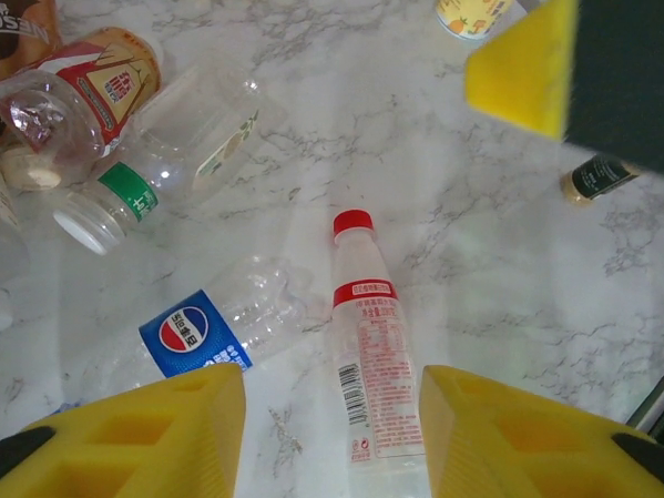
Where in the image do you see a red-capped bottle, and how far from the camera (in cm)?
(377, 365), 26.3 cm

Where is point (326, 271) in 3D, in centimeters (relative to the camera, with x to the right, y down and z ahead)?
(-0.4, 1.7, 33.5)

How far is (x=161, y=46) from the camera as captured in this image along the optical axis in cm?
36.8

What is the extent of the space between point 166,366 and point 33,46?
0.748 ft

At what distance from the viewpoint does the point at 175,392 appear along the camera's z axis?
0.077 meters

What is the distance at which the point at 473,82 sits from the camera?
0.129 meters

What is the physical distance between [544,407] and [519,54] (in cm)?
8.7

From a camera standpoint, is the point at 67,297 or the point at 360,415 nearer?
the point at 360,415

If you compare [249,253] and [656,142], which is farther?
[249,253]

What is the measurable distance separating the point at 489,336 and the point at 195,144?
0.886 feet

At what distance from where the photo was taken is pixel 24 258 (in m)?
0.264

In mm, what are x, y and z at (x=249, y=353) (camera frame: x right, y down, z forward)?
(-56, 71, 295)

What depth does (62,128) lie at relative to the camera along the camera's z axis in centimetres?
25.1

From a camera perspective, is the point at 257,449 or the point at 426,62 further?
the point at 426,62

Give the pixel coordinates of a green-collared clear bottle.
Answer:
(165, 153)

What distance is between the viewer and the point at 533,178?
1.442 ft

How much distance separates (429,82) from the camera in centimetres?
44.7

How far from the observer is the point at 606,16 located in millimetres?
95

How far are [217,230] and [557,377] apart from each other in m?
0.300
